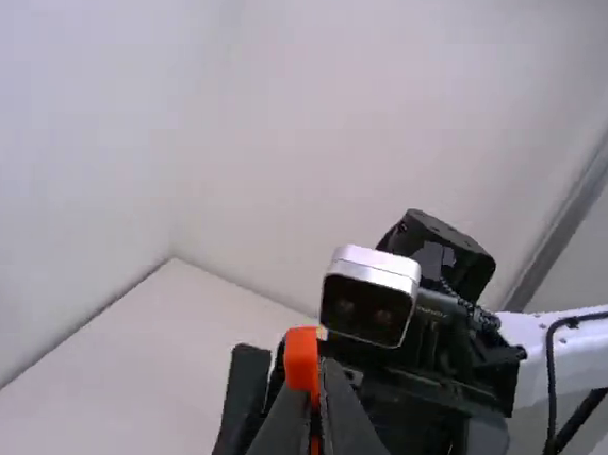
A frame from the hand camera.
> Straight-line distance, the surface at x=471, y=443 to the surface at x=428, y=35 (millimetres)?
805 mm
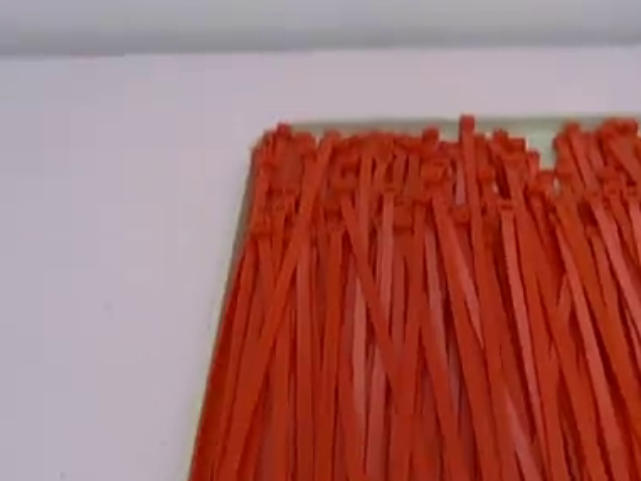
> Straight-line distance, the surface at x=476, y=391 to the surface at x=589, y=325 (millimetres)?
62 mm
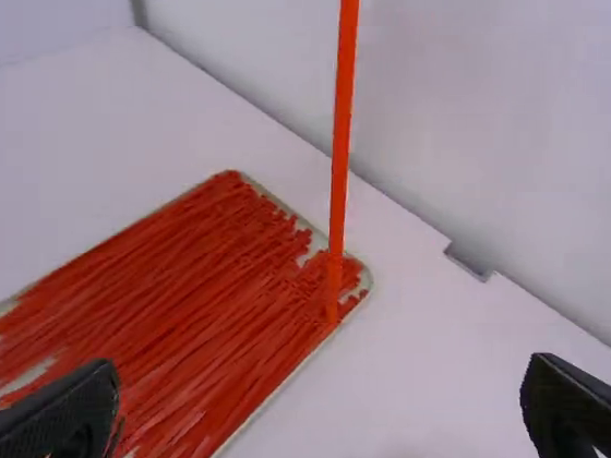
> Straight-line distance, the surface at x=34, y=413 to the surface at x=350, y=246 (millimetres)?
488 mm
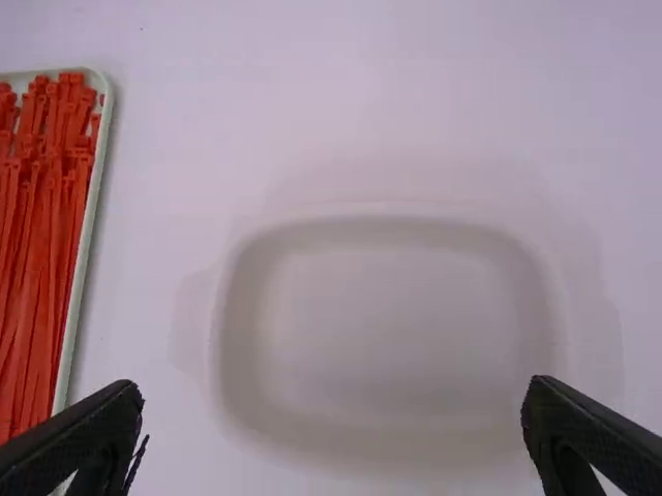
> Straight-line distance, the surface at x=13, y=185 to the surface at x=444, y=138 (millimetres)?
325 mm
